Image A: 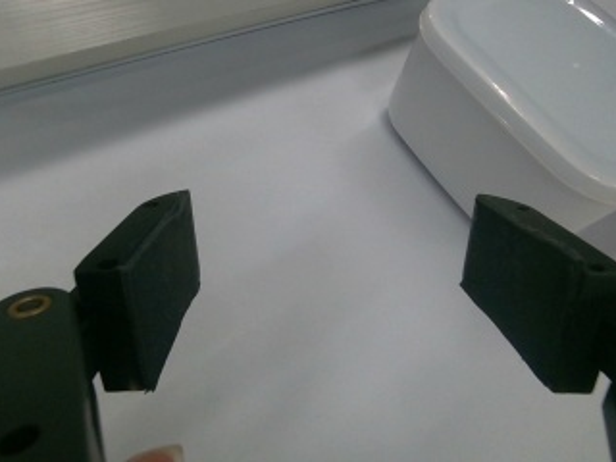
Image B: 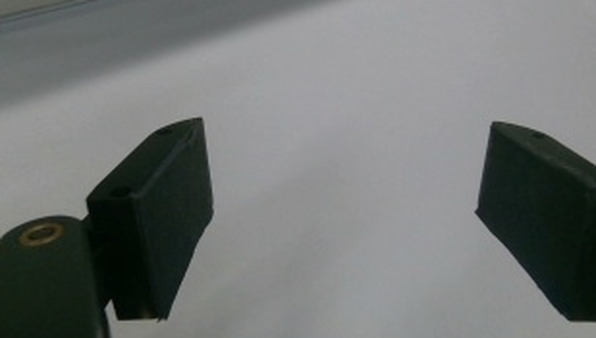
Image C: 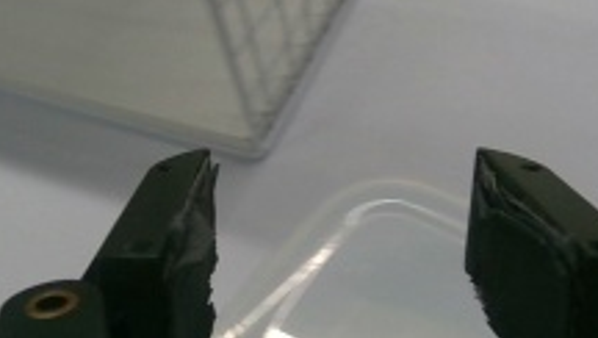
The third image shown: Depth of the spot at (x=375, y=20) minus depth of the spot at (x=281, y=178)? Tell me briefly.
About 5.8 centimetres further away.
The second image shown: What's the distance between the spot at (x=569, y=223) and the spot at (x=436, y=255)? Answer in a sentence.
The distance is about 10.6 centimetres.
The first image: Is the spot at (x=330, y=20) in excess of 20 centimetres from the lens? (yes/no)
yes
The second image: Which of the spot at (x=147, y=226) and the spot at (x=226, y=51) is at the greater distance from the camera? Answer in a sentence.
My answer is the spot at (x=226, y=51).
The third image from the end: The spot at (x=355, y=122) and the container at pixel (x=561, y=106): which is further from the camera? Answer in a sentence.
The spot at (x=355, y=122) sits farther back.
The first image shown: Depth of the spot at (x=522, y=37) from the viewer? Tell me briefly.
Approximately 18.9 centimetres.
